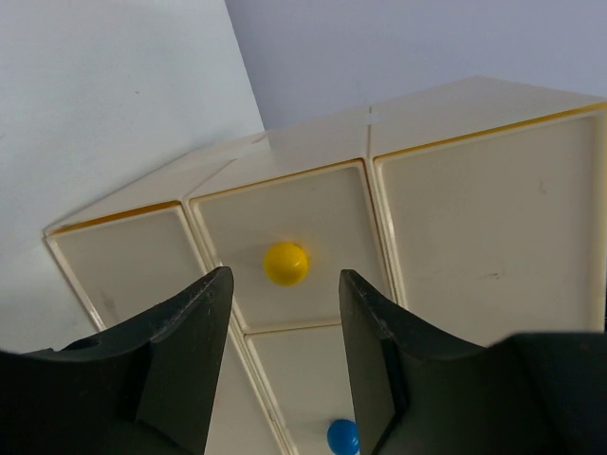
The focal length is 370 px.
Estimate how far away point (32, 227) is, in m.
0.17
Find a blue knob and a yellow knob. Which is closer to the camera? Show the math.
Blue knob: at (342, 433), depth ~ 20.1 cm
Yellow knob: at (285, 263), depth ~ 15.9 cm
Compare the depths: 15.9 < 20.1
Closer: yellow knob
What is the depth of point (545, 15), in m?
0.48
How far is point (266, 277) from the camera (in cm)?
17.4
